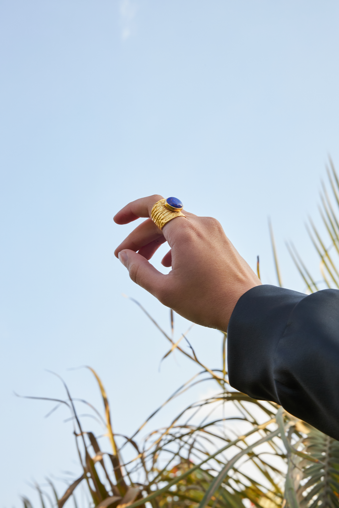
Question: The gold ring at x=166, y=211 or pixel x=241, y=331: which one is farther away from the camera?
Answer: The gold ring at x=166, y=211

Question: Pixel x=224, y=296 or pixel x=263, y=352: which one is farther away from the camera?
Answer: Pixel x=224, y=296

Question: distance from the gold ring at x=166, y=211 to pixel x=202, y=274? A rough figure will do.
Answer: Roughly 91 mm

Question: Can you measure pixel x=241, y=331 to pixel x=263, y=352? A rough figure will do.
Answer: Roughly 22 mm

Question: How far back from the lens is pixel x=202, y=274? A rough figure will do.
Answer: Roughly 431 mm

